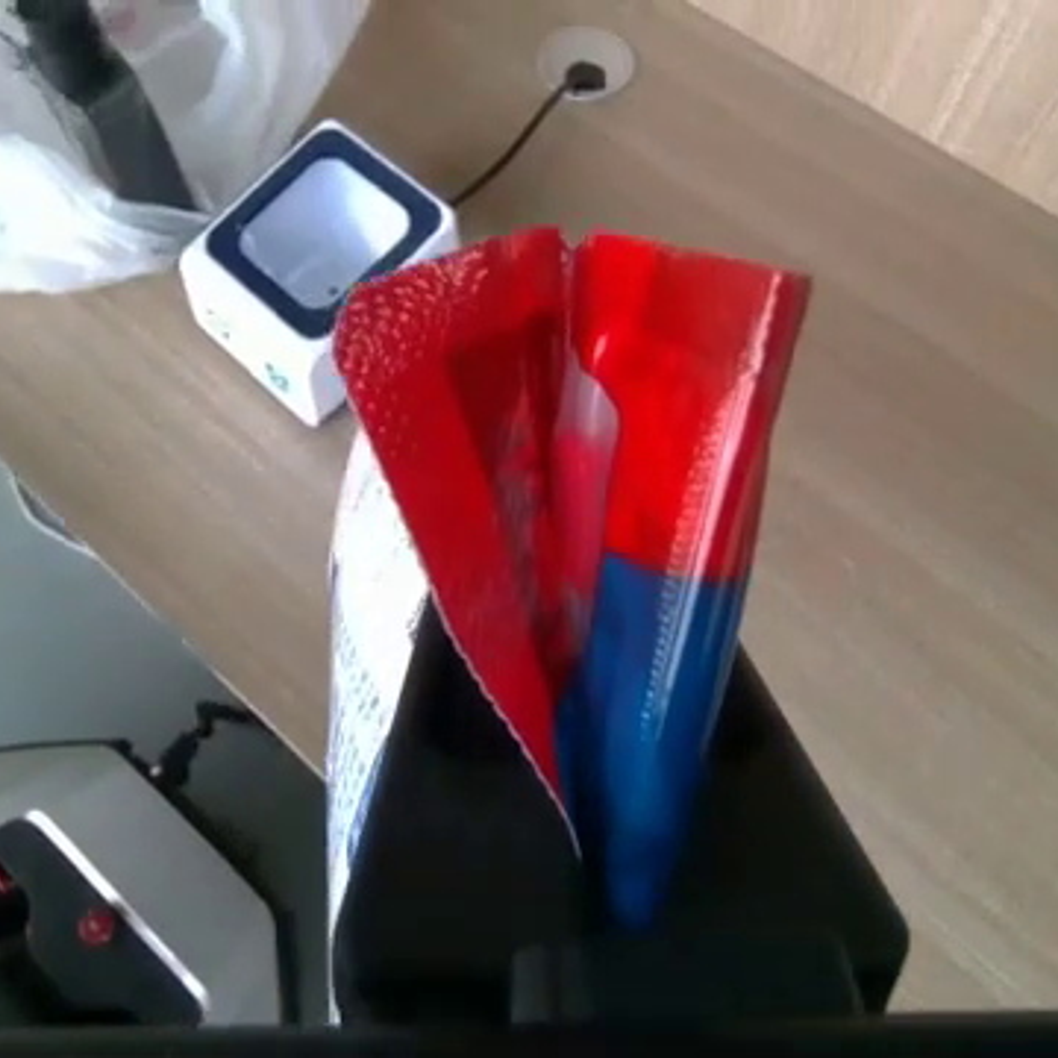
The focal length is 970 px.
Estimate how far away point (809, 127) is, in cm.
54.4
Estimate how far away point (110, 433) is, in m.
0.482
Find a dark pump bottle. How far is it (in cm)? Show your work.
Position in the image: (83, 69)
Opposite edges: (75, 124), (140, 84)
Span in pixels = √((140 − 75)² + (124 − 84)²) = 76 px
Physical span ≈ 3.5 cm
Distance from the camera = focal length × physical span / span in pixels = 970 × 3.5 / 76 = 44.7 cm
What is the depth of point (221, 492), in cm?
46.9
